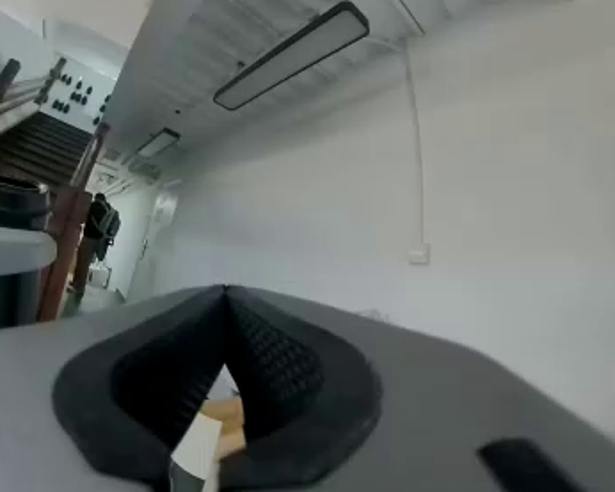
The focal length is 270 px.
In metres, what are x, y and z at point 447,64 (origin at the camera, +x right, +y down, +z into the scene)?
(0.809, -0.881, 1.197)

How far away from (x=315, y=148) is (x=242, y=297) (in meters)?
1.815

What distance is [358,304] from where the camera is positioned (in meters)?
1.387

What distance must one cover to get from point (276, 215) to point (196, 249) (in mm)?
1172

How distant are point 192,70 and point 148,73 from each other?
396 millimetres

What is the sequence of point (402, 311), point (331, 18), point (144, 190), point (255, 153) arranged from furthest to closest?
point (144, 190)
point (255, 153)
point (402, 311)
point (331, 18)

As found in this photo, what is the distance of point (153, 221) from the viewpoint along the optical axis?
384.1cm

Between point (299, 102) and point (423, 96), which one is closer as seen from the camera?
point (423, 96)

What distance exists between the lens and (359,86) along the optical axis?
1.594 meters

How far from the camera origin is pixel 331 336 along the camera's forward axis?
3.33 inches

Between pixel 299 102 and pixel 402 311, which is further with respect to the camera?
pixel 299 102

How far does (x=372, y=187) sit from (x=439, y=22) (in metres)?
1.058

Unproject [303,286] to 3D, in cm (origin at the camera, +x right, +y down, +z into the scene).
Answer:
(-2.3, 23.8, 164.1)

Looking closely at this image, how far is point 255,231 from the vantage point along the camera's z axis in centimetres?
205.5

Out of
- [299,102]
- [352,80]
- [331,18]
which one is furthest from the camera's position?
[299,102]

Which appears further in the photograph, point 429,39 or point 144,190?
point 144,190

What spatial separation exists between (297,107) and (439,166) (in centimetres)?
129.6

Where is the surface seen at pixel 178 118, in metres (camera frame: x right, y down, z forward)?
(-1.421, -1.394, 2.501)

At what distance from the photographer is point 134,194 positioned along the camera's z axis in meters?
4.190

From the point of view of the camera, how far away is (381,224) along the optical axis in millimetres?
1386

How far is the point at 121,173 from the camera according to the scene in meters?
3.994

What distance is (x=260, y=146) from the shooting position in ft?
7.409

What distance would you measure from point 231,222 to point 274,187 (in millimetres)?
567
